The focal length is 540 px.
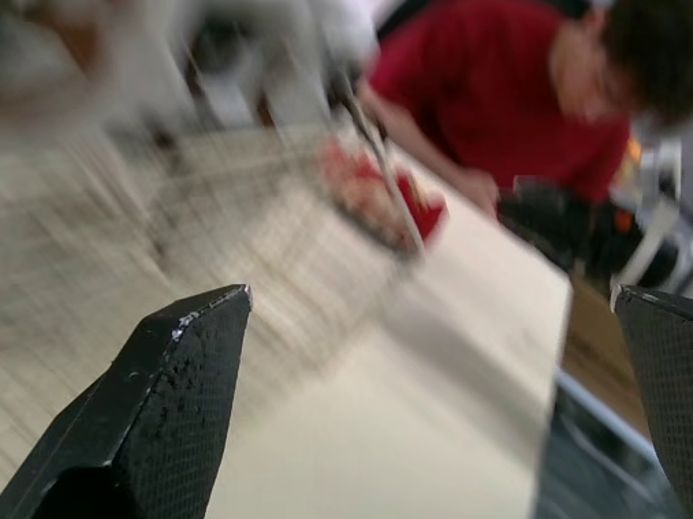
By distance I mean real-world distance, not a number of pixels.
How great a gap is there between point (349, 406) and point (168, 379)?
268 millimetres

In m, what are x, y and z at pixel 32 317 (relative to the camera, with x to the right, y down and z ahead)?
(-0.144, 0.027, 0.256)

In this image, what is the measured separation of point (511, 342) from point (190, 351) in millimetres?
463

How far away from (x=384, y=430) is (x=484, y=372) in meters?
0.142

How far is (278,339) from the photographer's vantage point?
335 mm

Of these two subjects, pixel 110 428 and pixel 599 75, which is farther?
pixel 599 75

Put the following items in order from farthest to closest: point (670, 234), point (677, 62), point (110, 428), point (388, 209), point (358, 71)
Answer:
point (677, 62)
point (388, 209)
point (670, 234)
point (358, 71)
point (110, 428)

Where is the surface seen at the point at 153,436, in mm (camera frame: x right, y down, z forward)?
(-22, 21, 65)

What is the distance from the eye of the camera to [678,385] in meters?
0.076

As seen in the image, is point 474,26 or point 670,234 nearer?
point 670,234

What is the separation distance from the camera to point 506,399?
1.381 ft

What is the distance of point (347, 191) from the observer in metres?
0.509

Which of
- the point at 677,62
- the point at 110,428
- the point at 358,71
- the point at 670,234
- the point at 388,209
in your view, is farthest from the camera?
the point at 677,62

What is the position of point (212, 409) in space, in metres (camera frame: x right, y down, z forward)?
(-0.020, 0.023, 0.083)

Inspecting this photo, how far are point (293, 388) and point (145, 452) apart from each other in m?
0.254

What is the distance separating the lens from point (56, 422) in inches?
2.47

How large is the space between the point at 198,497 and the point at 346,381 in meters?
0.268

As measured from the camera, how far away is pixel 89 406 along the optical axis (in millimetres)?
63

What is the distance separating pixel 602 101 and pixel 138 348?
91.5cm

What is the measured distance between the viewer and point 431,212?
0.502m

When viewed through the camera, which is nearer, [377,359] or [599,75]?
[377,359]

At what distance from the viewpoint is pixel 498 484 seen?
0.342 meters

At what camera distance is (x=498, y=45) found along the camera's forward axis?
898 mm
